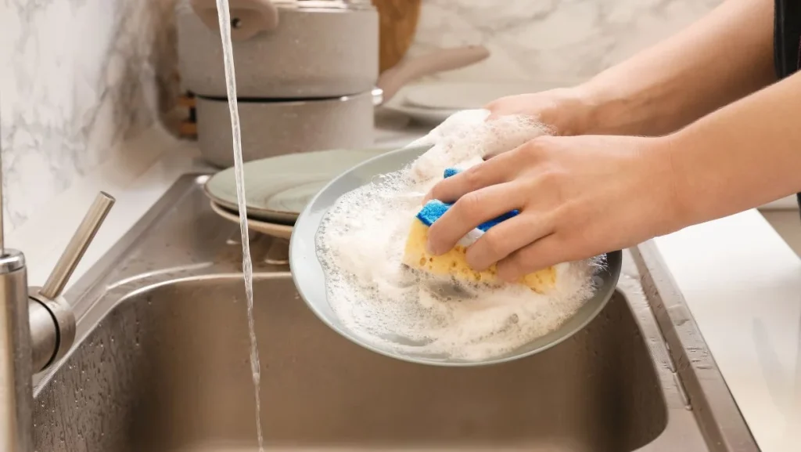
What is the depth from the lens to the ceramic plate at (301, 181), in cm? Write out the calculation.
Opposite edges: (218, 172), (381, 153)
Actual size parallel to the image plane ≈ 16.9 cm
Apparent size = sqrt((381 - 218)^2 + (172 - 153)^2) = 164 px
Focal length ≈ 750 px
Depth = focal length * actual size / apparent size = 750 * 16.9 / 164 = 77.3 cm
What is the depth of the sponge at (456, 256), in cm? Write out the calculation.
Opposite edges: (404, 247), (555, 268)
Actual size parallel to the image plane ≈ 11.3 cm
Apparent size = sqrt((555 - 404)^2 + (268 - 247)^2) = 152 px
Depth = focal length * actual size / apparent size = 750 * 11.3 / 152 = 55.8 cm
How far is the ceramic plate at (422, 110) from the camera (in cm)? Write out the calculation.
Opposite edges: (377, 113), (461, 108)
Actual size parallel to the image plane ≈ 14.2 cm
Apparent size = sqrt((461 - 377)^2 + (113 - 108)^2) = 84 px
Depth = focal length * actual size / apparent size = 750 * 14.2 / 84 = 126.8 cm
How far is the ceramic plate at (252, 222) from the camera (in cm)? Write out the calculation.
Opposite edges: (212, 209), (291, 234)
Actual size parallel to the image plane ≈ 7.7 cm
Apparent size = sqrt((291 - 212)^2 + (234 - 209)^2) = 83 px
Depth = focal length * actual size / apparent size = 750 * 7.7 / 83 = 69.6 cm
